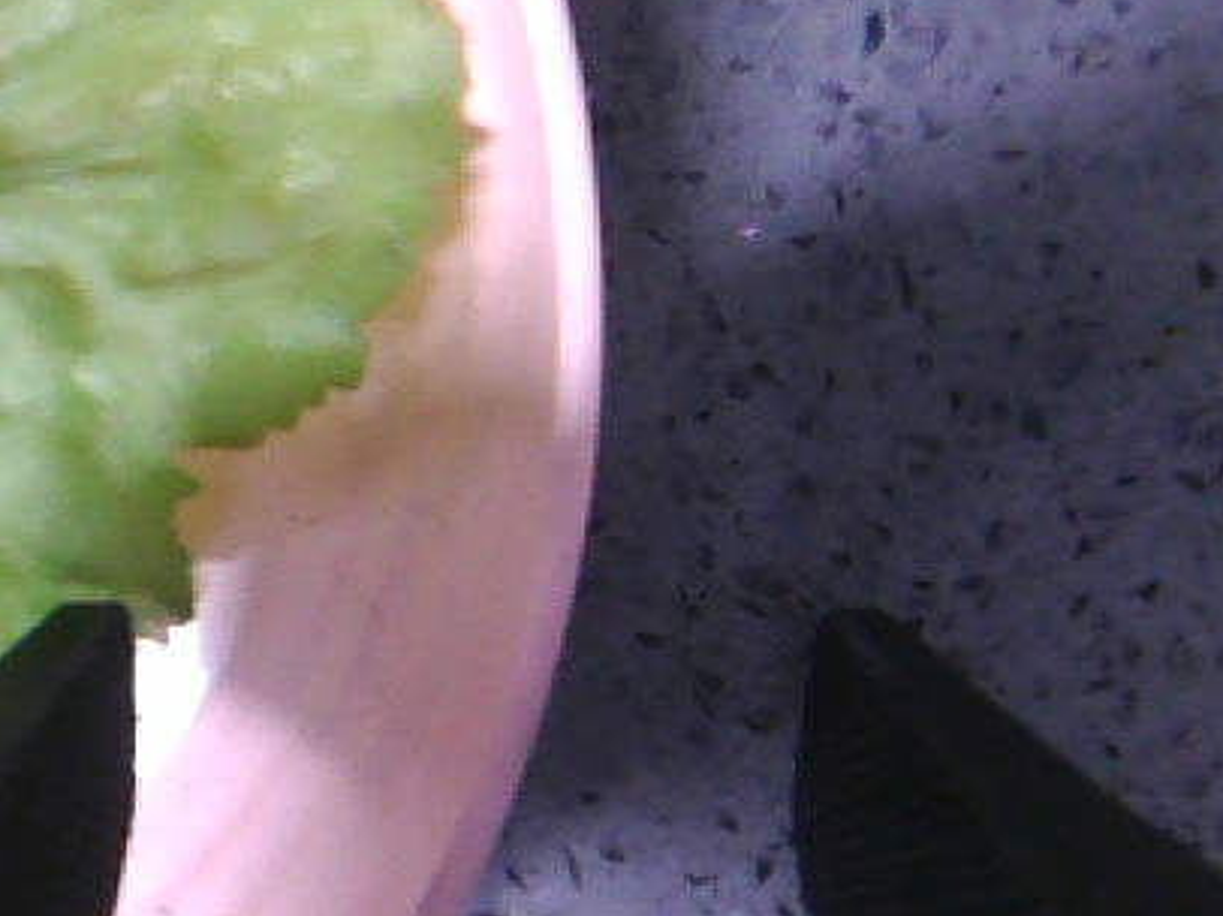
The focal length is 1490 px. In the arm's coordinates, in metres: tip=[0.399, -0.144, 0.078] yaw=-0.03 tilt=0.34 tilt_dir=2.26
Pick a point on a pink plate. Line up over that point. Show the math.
Pink plate: pixel (390, 555)
Where the gripper would land: (480, 718)
Error right in the picture ≈ -0.009 m
Error up in the picture ≈ 0.012 m
Picture right, in the arm's axes = (cos(yaw), sin(yaw)) = (cos(-0.03), sin(-0.03)) = (1.000, -0.030)
Picture up, in the arm's axes = (-sin(yaw), cos(yaw)) = (0.030, 1.000)
Move = error right × picture right + error up × picture up = -0.009 × (1.000, -0.030) + 0.012 × (0.030, 1.000) = (-0.009, 0.012) m
Target = tip + move = (0.399, -0.144) + (-0.009, 0.012) = (0.390, -0.132) m
Distance to move = √((-0.009)² + 0.012²) = 0.015 m
Lined up before moving (within 0.02 m)? 0.015 < 0.02, so yes
